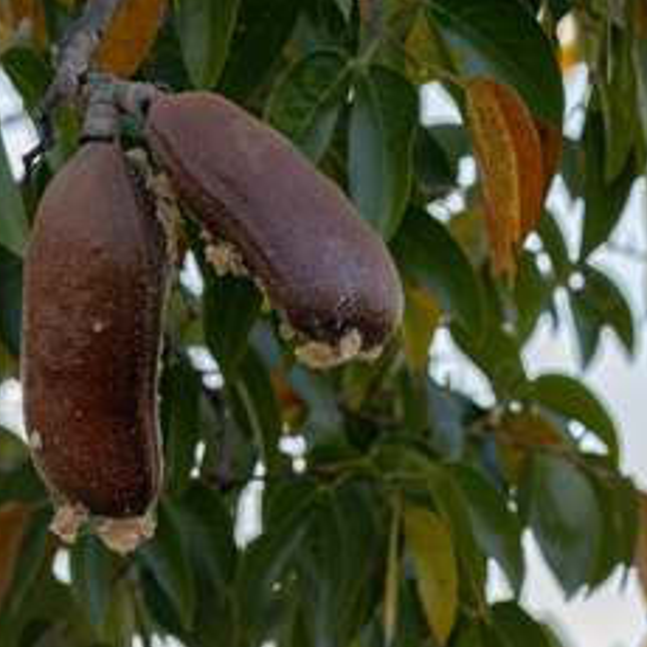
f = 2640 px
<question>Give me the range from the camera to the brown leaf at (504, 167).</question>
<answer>Its depth is about 826 mm.</answer>
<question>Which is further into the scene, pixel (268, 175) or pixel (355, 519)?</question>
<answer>My answer is pixel (355, 519).</answer>
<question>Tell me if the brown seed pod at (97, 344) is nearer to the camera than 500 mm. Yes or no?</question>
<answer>no</answer>
